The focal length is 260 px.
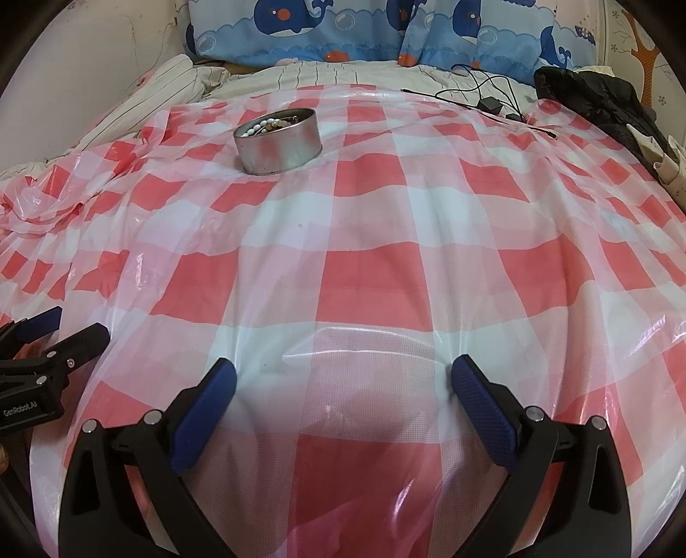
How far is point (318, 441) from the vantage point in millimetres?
90

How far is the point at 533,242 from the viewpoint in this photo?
146 mm

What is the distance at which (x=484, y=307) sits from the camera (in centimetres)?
12.2

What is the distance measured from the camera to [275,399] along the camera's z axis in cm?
10.2

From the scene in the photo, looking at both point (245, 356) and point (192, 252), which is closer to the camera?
point (245, 356)

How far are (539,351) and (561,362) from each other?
1.4 centimetres

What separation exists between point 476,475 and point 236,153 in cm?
38.0

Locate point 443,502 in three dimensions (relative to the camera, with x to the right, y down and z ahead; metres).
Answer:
(0.037, 0.081, 0.070)

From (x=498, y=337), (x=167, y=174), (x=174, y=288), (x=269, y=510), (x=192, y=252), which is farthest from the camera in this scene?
(x=167, y=174)

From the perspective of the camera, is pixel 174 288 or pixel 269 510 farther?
pixel 174 288

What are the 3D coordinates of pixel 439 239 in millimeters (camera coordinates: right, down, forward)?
(58, -30, 154)

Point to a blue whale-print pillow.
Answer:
(343,34)

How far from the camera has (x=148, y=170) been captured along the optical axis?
222 mm

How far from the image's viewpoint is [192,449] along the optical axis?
0.208ft

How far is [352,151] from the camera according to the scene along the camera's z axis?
22.8 centimetres

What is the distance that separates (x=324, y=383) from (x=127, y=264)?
177mm

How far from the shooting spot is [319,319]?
0.12m

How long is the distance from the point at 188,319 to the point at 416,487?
0.14 m
